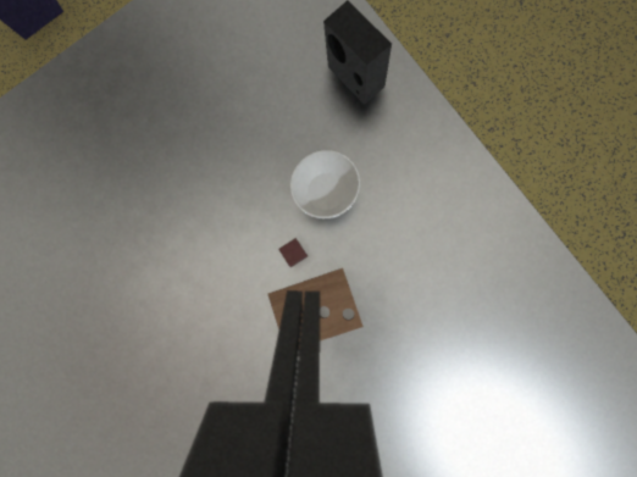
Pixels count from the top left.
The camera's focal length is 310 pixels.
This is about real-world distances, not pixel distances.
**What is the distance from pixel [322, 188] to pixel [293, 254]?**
106 millimeters.

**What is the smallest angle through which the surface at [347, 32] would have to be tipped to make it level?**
1°.

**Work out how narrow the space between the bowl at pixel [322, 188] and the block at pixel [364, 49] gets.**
94 millimeters.

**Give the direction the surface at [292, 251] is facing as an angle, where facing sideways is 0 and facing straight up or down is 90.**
90°.

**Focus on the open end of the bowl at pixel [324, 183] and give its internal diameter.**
90 millimeters.

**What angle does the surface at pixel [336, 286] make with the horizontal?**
0°.

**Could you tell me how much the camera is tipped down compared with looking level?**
78°.

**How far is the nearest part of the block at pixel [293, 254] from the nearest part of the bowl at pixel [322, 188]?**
37 millimeters.

